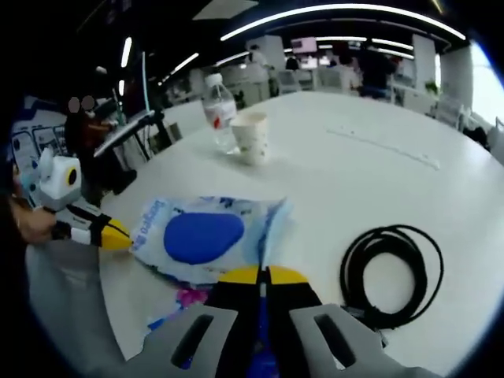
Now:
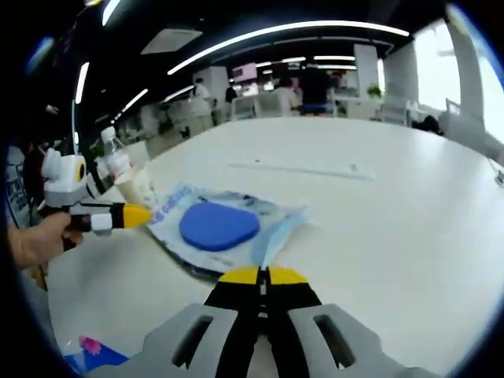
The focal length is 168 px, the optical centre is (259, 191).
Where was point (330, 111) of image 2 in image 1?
[388, 97]
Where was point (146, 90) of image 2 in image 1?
[197, 54]
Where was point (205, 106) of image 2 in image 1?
[262, 73]
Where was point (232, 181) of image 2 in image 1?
[337, 144]
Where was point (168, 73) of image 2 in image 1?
[220, 39]
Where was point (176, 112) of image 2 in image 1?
[228, 77]
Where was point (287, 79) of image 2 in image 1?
[348, 57]
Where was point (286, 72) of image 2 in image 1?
[346, 50]
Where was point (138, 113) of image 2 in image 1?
[187, 76]
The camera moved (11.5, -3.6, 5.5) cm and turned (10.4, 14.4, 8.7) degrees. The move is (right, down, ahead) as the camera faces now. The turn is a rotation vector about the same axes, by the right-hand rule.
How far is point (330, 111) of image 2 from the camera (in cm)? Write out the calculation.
Match in image 1: (388, 97)
Lens distortion: too large to triangulate
Depth: about 219.6 cm
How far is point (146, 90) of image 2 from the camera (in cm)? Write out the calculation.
Match in image 1: (197, 54)
Lens distortion: too large to triangulate
Depth: about 360.0 cm
